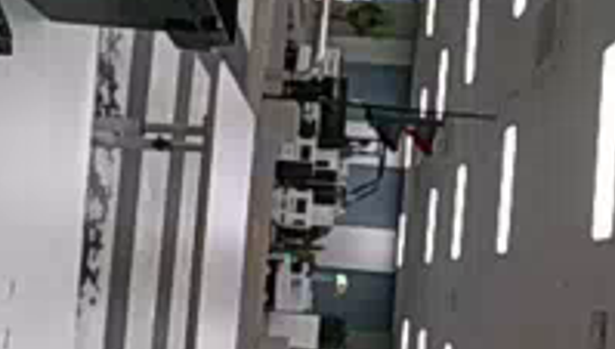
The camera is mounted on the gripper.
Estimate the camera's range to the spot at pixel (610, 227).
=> It's 426.0 cm away.
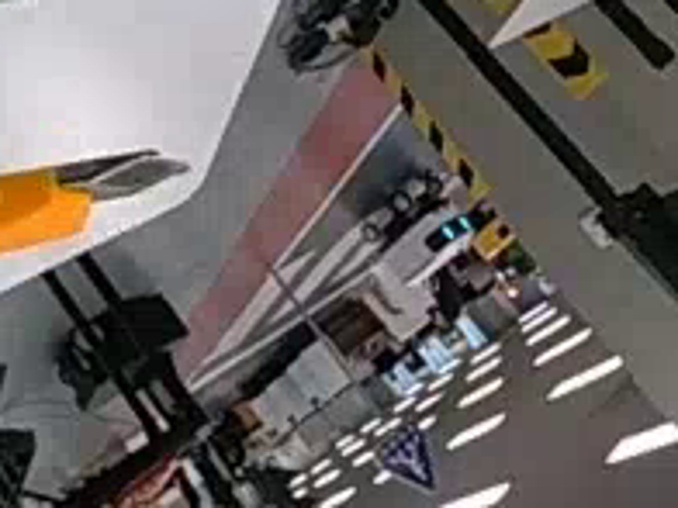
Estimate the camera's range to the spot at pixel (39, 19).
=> It's 49.7 cm away.
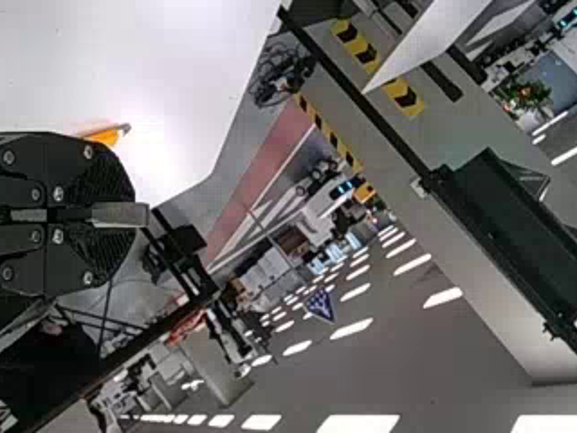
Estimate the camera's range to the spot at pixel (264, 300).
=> It's 913.3 cm away.
